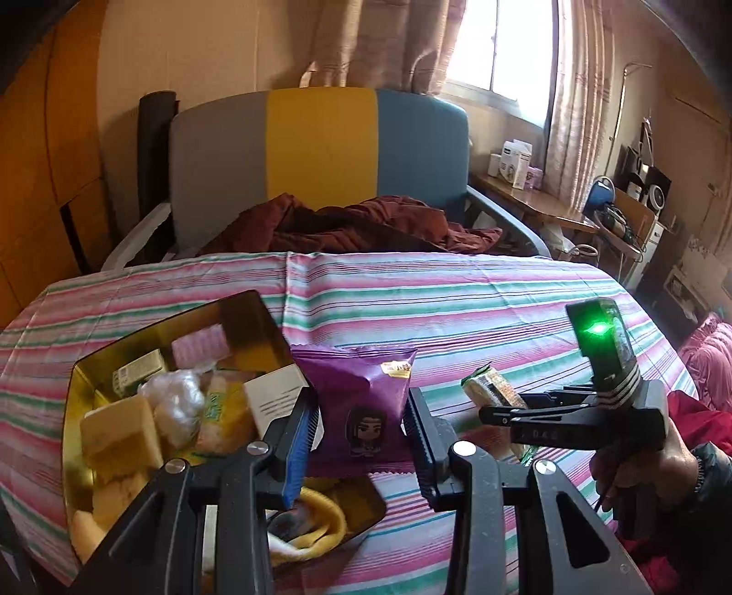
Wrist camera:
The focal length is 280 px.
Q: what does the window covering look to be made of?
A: patterned fabric
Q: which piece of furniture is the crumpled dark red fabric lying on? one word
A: chair
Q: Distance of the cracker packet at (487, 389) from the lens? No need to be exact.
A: ~25 centimeters
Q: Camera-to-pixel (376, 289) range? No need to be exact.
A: ~42 centimeters
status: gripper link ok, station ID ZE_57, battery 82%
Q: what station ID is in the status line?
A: The station ID is ZE_57.
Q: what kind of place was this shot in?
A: It's a lived-in room indoors, with a window and furniture in the background.
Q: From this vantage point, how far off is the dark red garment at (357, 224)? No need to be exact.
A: ~58 centimeters
